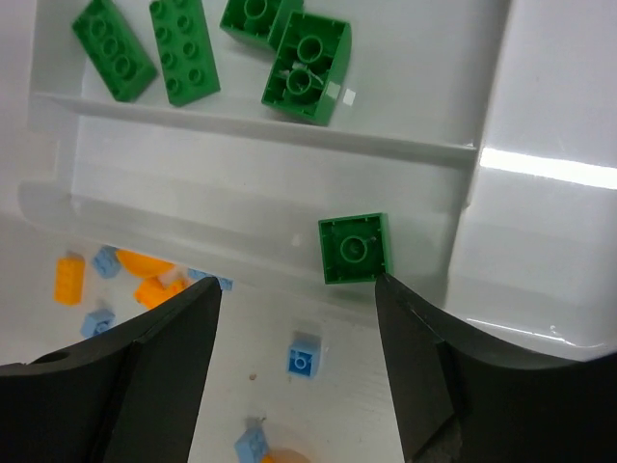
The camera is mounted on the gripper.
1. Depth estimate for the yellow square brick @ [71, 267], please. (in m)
0.266 meters, roughly.
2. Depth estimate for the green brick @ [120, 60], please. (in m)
0.236 meters, roughly.
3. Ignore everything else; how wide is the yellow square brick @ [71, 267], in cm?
About 1.8 centimeters.
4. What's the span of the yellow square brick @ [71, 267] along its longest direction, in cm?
About 3.3 centimeters, I think.
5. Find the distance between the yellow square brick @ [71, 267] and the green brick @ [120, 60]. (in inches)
I get 5.7 inches.
